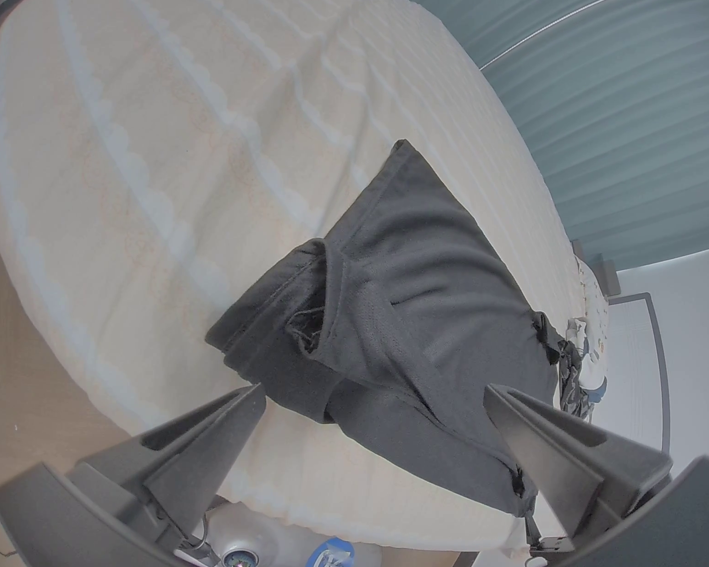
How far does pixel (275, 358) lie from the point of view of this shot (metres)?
Its depth is about 0.121 m.

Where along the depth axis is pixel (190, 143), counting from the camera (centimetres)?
Close to 12.2 cm.

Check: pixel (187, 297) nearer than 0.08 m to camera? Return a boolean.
False

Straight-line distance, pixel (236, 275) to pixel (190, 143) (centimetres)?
It comes to 9.2 cm.

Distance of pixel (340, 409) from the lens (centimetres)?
It's roughly 14.3 cm from the lens.

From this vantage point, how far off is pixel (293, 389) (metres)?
That's 0.125 m.

